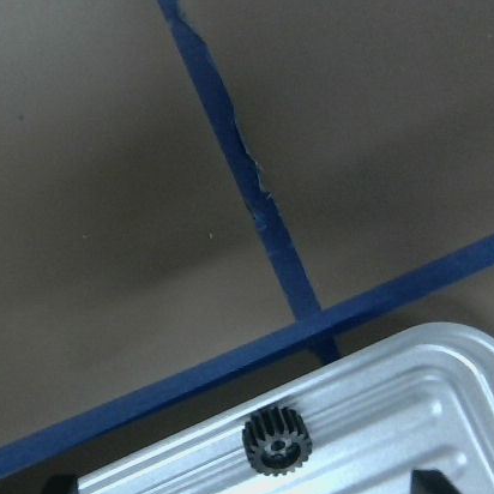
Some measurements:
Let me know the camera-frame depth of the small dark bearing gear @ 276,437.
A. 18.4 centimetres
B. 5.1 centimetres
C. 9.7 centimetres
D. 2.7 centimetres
A
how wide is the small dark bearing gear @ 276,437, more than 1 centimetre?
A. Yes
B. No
A
